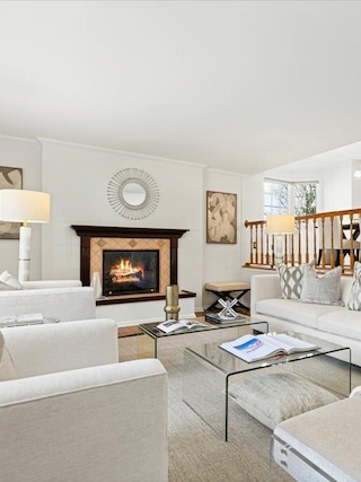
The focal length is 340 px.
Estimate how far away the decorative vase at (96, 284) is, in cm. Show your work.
Opposite edges: (95, 271), (97, 299)
Physical span ~ 35.3 cm
Span in pixels = sqrt((97 - 95)**2 + (299 - 271)**2) = 28 px
Depth = focal length * physical span / span in pixels = 340 * 35.3 / 28 = 428.6 cm
